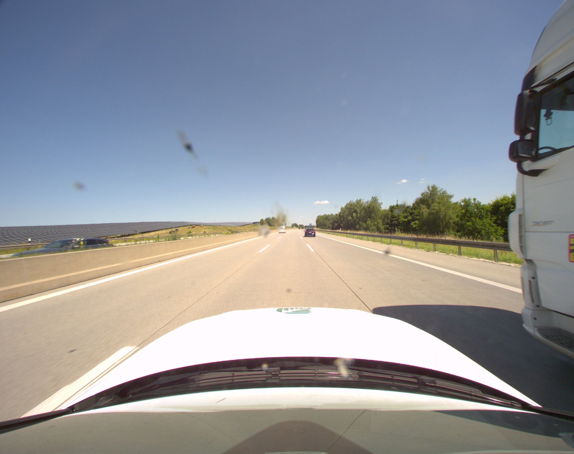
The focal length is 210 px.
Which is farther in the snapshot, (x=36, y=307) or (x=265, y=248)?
(x=265, y=248)

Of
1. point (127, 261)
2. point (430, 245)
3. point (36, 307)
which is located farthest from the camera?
point (430, 245)

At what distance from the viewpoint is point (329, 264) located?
8.77 m

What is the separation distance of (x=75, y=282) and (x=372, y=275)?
347 inches

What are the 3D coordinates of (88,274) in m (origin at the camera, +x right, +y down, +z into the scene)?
(-6.29, 1.48, 6.66)

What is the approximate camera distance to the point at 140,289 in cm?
543

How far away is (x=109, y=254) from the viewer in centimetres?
759

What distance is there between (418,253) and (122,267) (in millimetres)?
14084

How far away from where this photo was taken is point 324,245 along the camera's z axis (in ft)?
57.6

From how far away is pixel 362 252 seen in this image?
12.8 metres

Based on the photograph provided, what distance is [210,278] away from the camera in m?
6.63

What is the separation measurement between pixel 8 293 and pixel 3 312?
106 centimetres

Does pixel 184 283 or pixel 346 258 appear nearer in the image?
pixel 184 283

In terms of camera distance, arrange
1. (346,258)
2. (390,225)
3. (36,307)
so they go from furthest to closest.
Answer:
(390,225), (346,258), (36,307)

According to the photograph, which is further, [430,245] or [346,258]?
[430,245]

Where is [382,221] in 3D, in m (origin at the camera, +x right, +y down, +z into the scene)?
(27.81, -1.32, 65.09)

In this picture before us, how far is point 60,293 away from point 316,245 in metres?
14.6

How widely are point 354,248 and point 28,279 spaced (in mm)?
14894

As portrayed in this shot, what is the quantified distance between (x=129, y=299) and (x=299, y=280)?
13.2ft

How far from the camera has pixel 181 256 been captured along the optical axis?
12.0m

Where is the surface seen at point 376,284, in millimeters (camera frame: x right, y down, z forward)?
(2236, 1514, 5628)

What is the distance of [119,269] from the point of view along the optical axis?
7829 mm

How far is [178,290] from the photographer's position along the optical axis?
531cm
